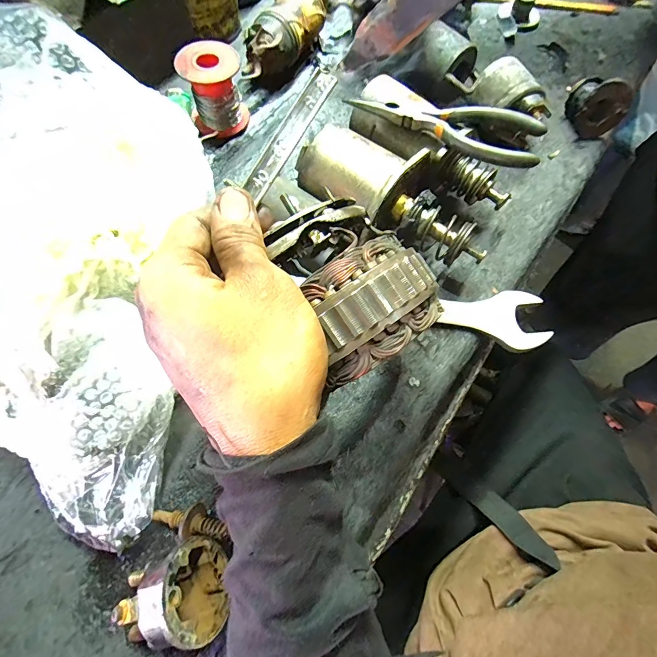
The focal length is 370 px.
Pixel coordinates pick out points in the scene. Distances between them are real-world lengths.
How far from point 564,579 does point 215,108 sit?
52.6 centimetres

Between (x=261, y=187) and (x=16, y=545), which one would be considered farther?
(x=16, y=545)

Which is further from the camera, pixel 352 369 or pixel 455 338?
pixel 455 338

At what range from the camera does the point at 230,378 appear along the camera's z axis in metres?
0.138

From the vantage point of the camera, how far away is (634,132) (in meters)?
1.003

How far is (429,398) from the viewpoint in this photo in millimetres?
265

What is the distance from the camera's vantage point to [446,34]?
0.351m

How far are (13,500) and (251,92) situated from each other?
1.294 feet

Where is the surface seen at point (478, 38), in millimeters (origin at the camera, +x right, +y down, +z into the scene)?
(178, -342, 438)

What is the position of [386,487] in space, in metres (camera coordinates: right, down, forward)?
(0.038, 0.104, 0.243)

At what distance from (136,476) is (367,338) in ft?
0.525

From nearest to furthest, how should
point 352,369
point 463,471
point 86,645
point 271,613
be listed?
point 271,613 → point 352,369 → point 86,645 → point 463,471

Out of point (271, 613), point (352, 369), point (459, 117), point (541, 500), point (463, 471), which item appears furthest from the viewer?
point (463, 471)

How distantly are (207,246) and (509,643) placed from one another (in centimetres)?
37.3

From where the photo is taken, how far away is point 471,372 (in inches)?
11.80

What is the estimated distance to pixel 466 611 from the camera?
1.270 feet

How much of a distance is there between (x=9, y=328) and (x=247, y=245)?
177mm

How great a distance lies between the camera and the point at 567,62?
41.0 cm

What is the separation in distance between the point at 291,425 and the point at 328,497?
1.43 inches

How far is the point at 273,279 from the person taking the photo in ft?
0.497

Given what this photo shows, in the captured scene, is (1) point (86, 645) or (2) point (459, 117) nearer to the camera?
(1) point (86, 645)

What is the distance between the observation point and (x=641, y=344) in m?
1.185

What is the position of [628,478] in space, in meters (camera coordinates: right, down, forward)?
(0.390, 0.196, 0.483)
